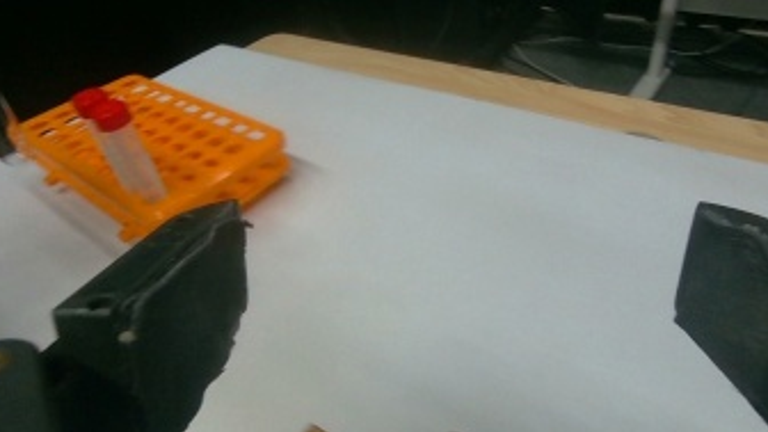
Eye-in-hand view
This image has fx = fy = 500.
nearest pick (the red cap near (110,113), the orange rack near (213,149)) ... the red cap
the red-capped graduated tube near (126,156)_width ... 25 millimeters
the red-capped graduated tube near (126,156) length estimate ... 74 millimeters
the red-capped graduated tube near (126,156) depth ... 308 millimeters
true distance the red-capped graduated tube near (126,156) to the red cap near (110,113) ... 30 millimeters
